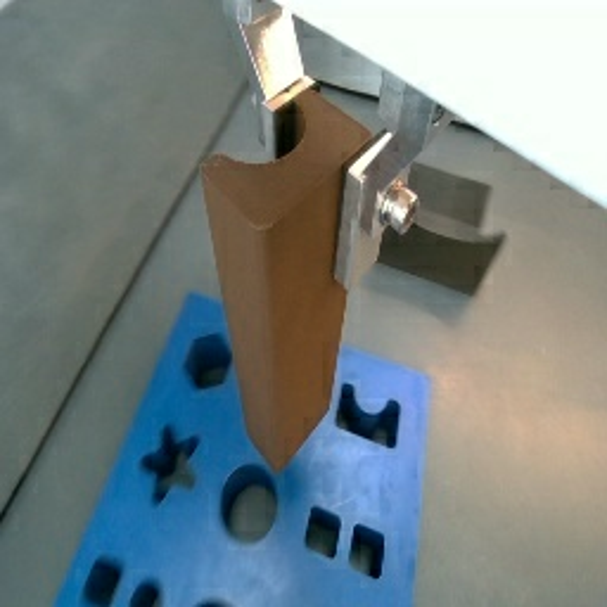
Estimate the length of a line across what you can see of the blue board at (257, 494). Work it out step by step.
Physical span ≈ 22.5 cm
Opposite edges: (124, 449), (416, 549)
Span in pixels = √((416 - 124)² + (549 - 449)²) = 309 px
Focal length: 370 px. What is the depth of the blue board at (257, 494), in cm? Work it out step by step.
Distance = focal length × physical span / span in pixels = 370 × 22.5 / 309 = 26.9 cm
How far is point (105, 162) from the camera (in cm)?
37.9
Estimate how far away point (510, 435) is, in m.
0.35
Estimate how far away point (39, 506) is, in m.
0.32
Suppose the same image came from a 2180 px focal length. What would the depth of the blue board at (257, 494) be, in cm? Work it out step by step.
Distance = focal length × physical span / span in pixels = 2180 × 22.5 / 309 = 158.7 cm
